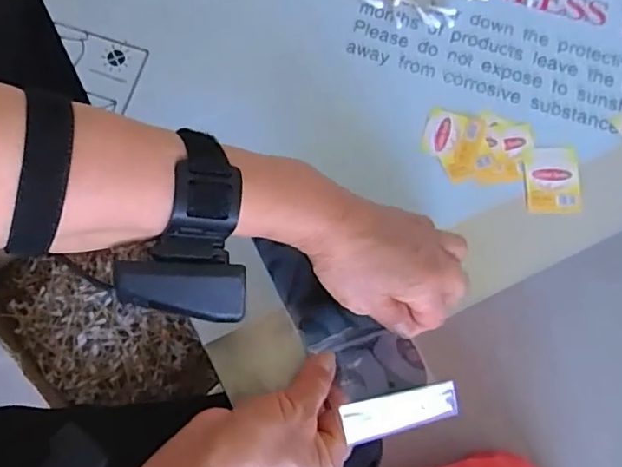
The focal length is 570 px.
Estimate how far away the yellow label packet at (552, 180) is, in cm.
42.8
